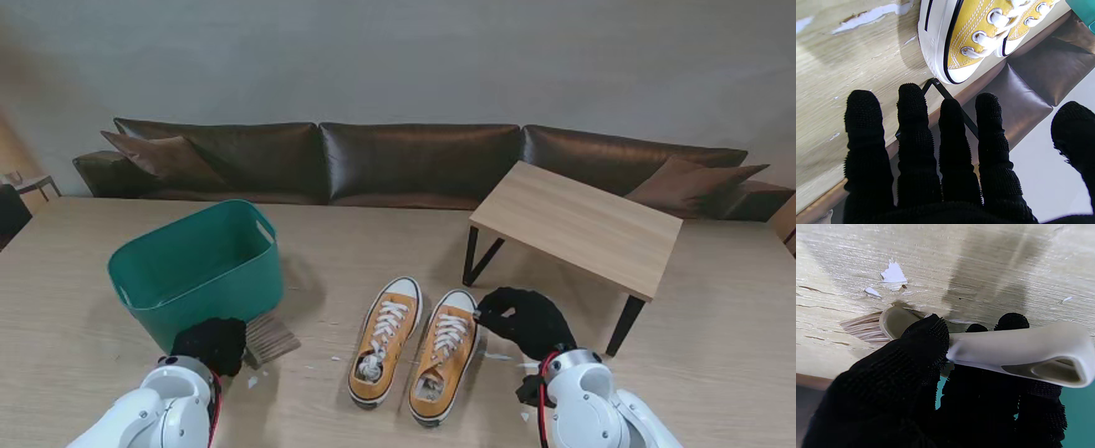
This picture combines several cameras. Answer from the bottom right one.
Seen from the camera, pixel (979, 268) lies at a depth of 8.2 cm.
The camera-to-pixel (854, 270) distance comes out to 9.3 cm.
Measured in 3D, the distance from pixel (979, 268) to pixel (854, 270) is 6.7 cm.
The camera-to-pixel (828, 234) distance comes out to 7.5 cm.
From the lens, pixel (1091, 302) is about 9.3 cm away.
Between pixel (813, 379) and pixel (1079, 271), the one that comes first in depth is pixel (1079, 271).
